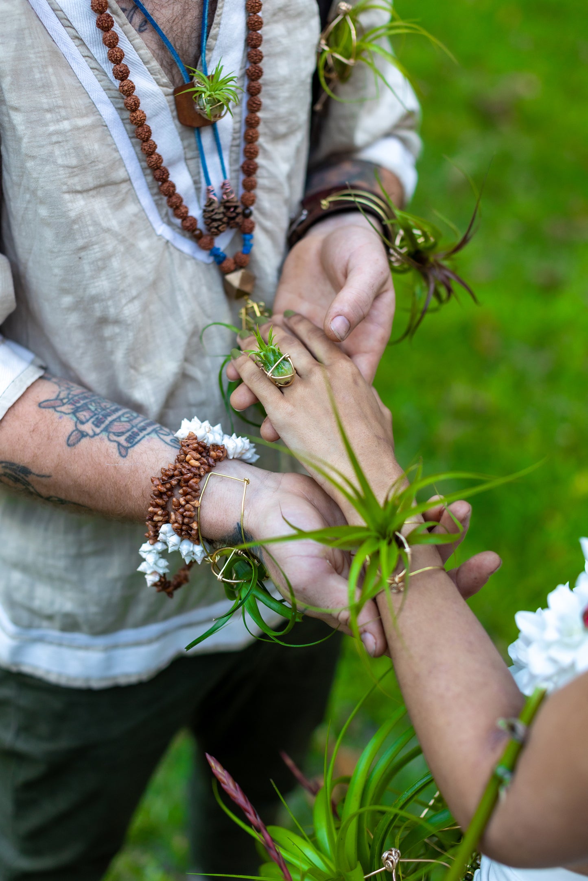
Operator: what is distance between the green air plant @ (379, 526) and the white shell lei bracelet @ (186, 500)
Tell me briefly.
Robot: Roughly 0.106 metres.
Operator: The white shell lei bracelet @ (186, 500) — how long is it? Tell me briefly.
Robot: close to 0.086 metres
Operator: How far into the scene is the brown seed bracelet @ (182, 500), counting from the camera? Answer in a sentence.
Robot: It's 0.506 metres away.
Operator: Give the depth of the white shell lei bracelet @ (186, 500) relative to the camera. Tell me briefly.
Robot: Roughly 0.507 metres from the viewpoint.
